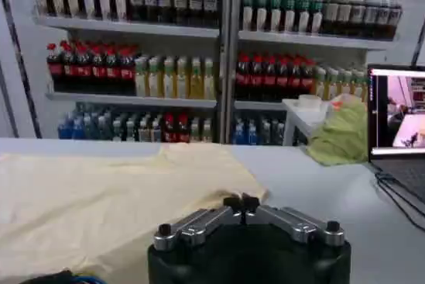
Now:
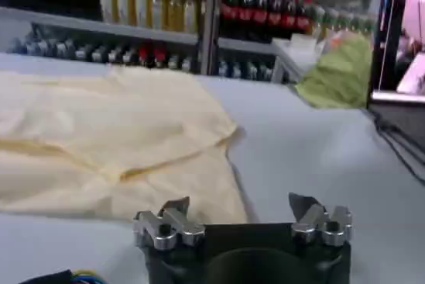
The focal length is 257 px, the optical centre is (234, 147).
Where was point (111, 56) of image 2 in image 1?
[142, 122]
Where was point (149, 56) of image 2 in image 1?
[174, 120]
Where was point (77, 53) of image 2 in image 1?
[114, 122]
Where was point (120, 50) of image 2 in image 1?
[149, 116]
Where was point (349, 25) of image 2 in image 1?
[349, 81]
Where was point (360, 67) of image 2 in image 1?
[359, 127]
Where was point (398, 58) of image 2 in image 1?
[389, 120]
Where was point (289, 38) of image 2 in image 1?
[296, 98]
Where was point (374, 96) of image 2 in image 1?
[374, 152]
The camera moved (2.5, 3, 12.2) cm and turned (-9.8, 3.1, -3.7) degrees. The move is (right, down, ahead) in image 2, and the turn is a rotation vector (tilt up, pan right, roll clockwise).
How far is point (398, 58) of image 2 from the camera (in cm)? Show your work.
Same point in image 1: (389, 120)
Lens distortion: small
With the camera's turn undone = (389, 120) rotated by (9.8, -3.1, 3.7) degrees = (378, 86)
Parallax in y = 86 - 58 = 28 px
Pixels from centre = 86 - 147 = -61 px
Depth = (focal length · move down - pixels from centre · move ahead) / parallax = (257 · 3 - (-61) · 12.2) / 28 = (771 - (-744.2)) / 28 = 1515.2 / 28 = 54.1 cm
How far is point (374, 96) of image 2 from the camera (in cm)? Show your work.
Same point in image 1: (374, 152)
Lens distortion: small
With the camera's turn undone = (374, 152) rotated by (9.8, -3.1, 3.7) degrees = (358, 117)
Parallax in y = 117 - 96 = 21 px
Pixels from centre = 117 - 147 = -30 px
Depth = (focal length · move down - pixels from centre · move ahead) / parallax = (257 · 3 - (-30) · 12.2) / 21 = (771 - (-366)) / 21 = 1137 / 21 = 54.1 cm
